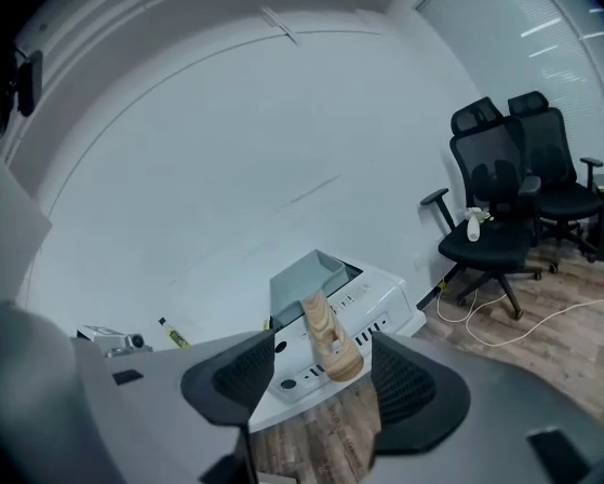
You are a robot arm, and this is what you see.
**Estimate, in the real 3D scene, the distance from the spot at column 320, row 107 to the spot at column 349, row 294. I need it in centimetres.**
That's roughly 98 cm.

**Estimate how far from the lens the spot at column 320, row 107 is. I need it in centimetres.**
Maybe 77 cm.

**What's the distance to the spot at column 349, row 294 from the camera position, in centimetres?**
Estimated at 25 cm.

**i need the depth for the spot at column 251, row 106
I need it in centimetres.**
About 71 cm from the camera.

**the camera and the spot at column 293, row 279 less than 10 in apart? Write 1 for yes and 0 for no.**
0

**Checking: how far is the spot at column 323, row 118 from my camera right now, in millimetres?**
772 mm or so.

